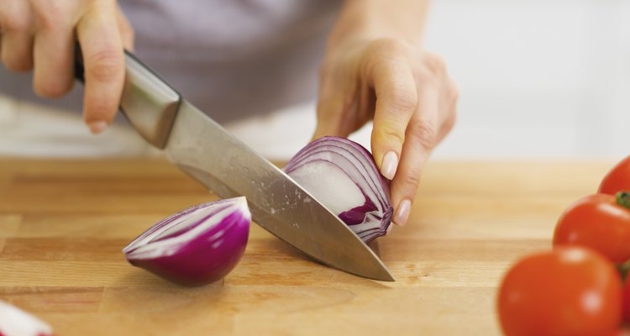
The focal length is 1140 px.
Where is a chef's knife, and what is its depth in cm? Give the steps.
Location: (239, 174)
Opposite edges: (78, 53), (393, 280)
Apparent span = sqrt((393 - 78)^2 + (280 - 53)^2) = 388 px
Actual span ≈ 24.5 cm
Distance = focal length * actual span / apparent span = 1140 * 24.5 / 388 = 72.0 cm
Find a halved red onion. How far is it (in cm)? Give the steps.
Location: (195, 242)
Opposite edges: (133, 264), (250, 220)
Apparent span = sqrt((250 - 133)^2 + (264 - 220)^2) = 125 px
Actual span ≈ 7.0 cm
Distance = focal length * actual span / apparent span = 1140 * 7.0 / 125 = 63.8 cm
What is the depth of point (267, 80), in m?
0.95
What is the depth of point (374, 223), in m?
0.69
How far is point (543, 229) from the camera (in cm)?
76.0
